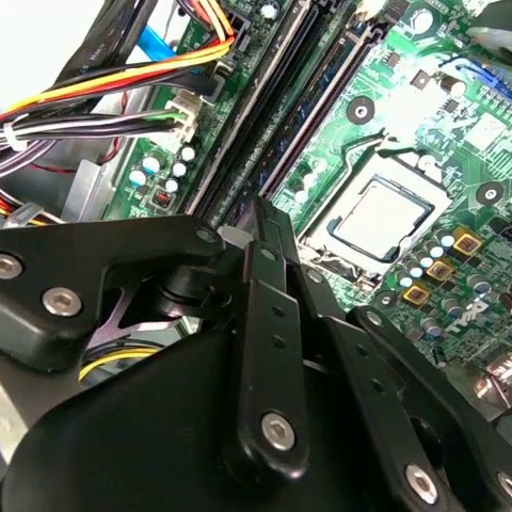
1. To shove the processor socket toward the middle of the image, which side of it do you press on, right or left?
Right.
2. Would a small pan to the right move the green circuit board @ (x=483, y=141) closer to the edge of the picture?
No.
